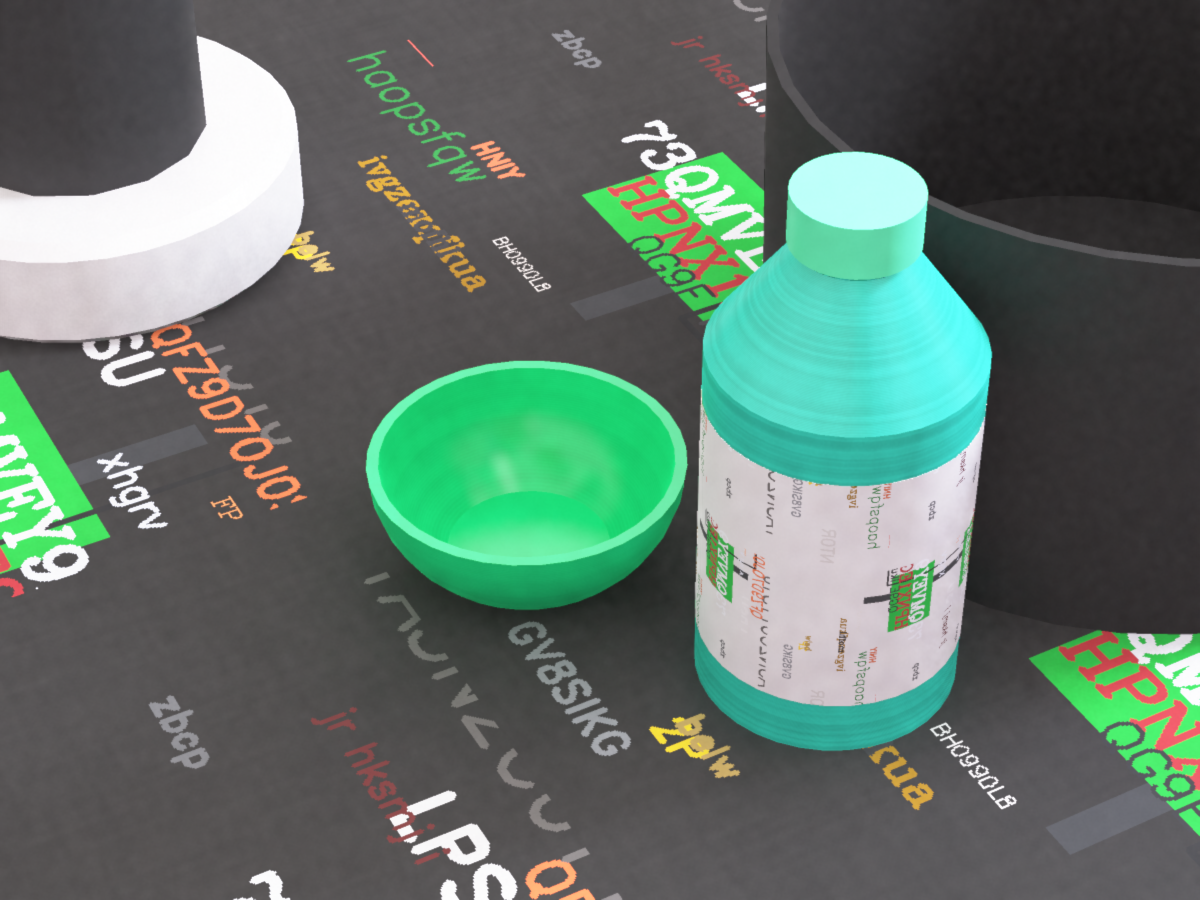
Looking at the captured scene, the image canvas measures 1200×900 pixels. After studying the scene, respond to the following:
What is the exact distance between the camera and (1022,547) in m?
0.658

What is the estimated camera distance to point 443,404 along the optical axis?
69.7 cm

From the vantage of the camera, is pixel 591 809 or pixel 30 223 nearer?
pixel 591 809

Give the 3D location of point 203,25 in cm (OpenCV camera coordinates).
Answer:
(-13.4, -14.4, 90.0)

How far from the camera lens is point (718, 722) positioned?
2.113 feet

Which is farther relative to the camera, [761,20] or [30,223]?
[761,20]

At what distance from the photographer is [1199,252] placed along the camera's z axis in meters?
0.789

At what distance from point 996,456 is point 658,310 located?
15.8cm

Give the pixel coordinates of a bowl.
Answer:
[527,481]

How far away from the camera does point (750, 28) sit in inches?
35.35

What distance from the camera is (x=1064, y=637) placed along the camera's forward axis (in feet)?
2.188

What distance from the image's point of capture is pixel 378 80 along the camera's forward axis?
0.873 m

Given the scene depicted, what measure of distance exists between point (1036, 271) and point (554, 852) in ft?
0.567

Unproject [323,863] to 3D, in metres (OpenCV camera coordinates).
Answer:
(-0.063, 0.095, 0.609)

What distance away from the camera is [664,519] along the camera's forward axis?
656 mm

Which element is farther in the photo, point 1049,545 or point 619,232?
point 619,232

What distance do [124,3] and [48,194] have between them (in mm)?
64

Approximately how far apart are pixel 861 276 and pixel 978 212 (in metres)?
0.245
